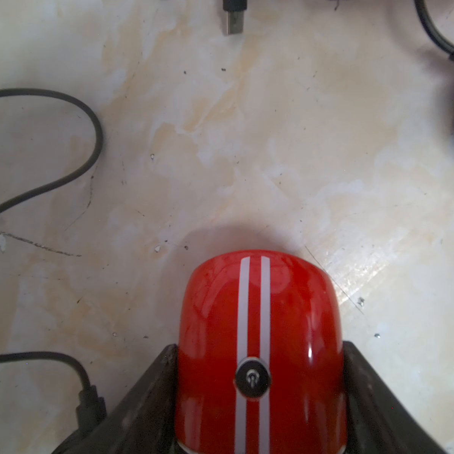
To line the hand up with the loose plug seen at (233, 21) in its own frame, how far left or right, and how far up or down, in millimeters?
Go 8 millimeters to the left and 109 millimeters up.

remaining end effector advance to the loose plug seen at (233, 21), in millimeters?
67 millimeters or so.

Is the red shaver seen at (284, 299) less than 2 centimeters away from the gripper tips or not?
No

